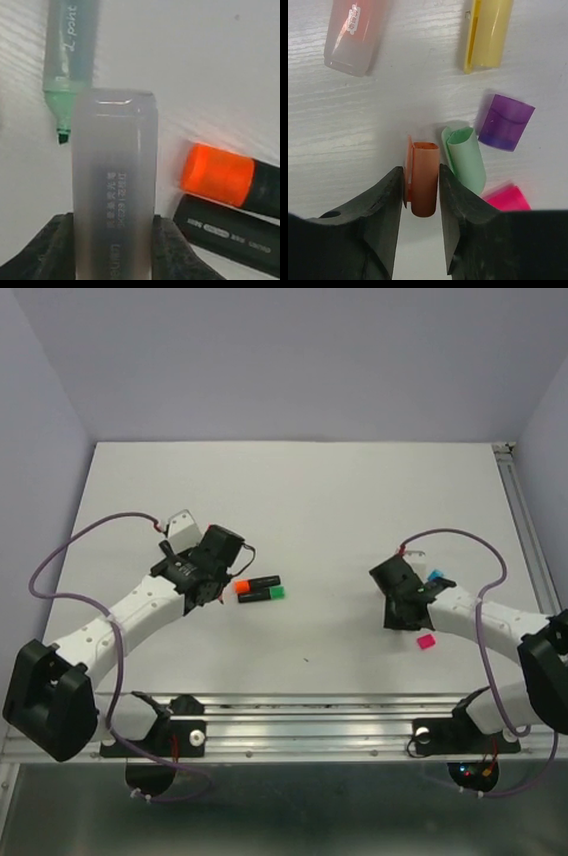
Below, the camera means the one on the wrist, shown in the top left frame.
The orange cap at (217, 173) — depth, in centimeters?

It's roughly 24.7 centimeters from the lens.

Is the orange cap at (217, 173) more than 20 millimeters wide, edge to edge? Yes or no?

Yes

